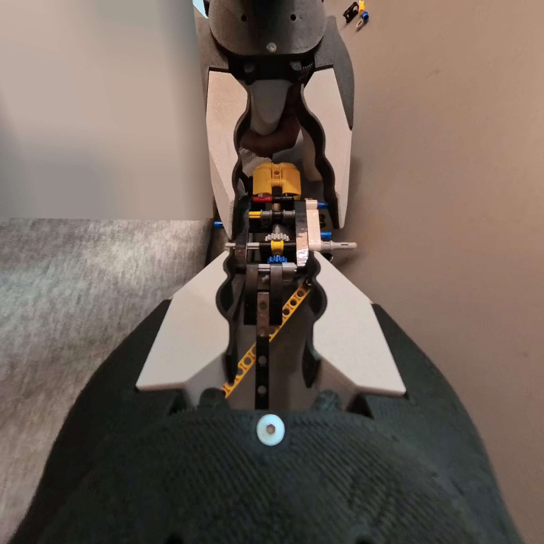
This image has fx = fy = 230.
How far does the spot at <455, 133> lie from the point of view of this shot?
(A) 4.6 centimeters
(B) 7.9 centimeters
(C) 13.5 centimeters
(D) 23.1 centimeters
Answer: (C)
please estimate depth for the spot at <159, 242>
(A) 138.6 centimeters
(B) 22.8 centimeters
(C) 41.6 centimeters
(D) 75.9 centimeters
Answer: (B)
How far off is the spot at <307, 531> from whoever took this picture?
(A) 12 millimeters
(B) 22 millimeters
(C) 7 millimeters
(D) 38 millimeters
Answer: (D)
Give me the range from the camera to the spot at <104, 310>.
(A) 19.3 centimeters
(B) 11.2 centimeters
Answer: (A)
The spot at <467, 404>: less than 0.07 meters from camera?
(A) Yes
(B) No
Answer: (B)
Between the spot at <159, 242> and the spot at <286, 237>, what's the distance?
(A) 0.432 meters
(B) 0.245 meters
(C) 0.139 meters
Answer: (C)
